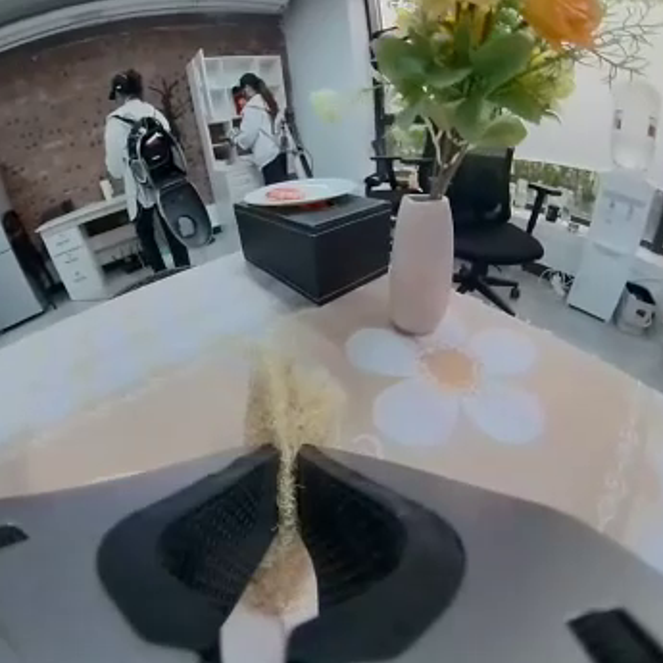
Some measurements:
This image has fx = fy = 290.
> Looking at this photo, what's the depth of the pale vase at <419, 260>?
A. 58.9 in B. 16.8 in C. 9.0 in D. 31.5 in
C. 9.0 in
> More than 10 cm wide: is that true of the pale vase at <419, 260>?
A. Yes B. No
B. No
